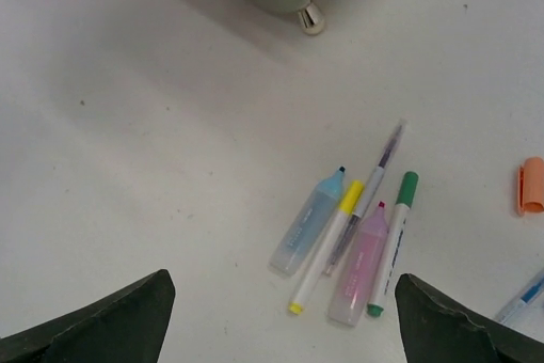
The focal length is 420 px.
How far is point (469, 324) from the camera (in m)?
0.096
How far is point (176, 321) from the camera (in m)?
0.357
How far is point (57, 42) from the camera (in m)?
0.494
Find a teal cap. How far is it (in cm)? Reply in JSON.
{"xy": [409, 187], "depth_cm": 34.7}
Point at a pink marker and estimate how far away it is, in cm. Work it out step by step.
Pixel: (354, 288)
Endpoints: (341, 321), (384, 209)
Apparent span = √((384 − 341)² + (321 − 209)²) = 120 px
Actual span ≈ 9.7 cm
Depth = focal length × actual span / apparent span = 420 × 9.7 / 120 = 33.9 cm
